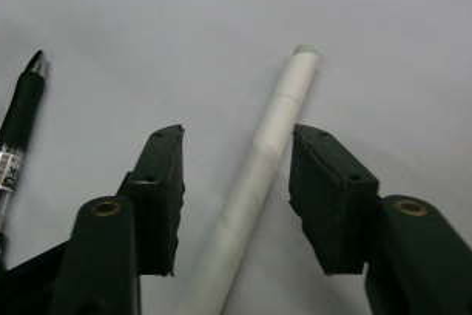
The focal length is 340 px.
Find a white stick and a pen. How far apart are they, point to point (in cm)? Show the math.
White stick: at (266, 169), depth ≈ 12.1 cm
Pen: at (10, 153), depth ≈ 14.1 cm
Offset across the image ≈ 10.5 cm
Depth offset = 14.1 - 12.1 = 2.0 cm
Total distance = √(offset across the image² + depth offset²) = √(10.5² + 2.0²) = 10.7 cm
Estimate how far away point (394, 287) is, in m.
0.06
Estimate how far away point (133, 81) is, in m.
0.16
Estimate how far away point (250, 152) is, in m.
0.13
